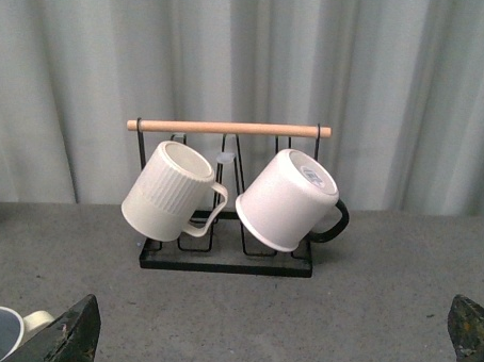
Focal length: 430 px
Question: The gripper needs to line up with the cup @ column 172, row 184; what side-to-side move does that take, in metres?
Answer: left by 0.074

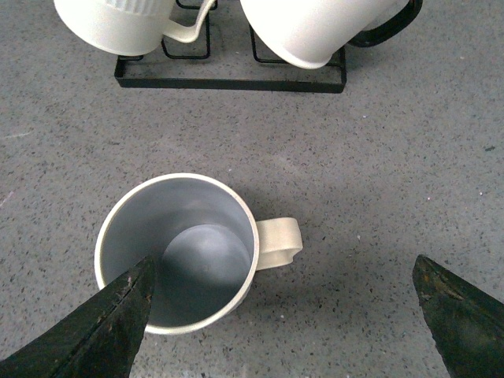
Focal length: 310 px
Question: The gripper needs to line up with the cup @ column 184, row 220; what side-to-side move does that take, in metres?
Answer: left by 0.059

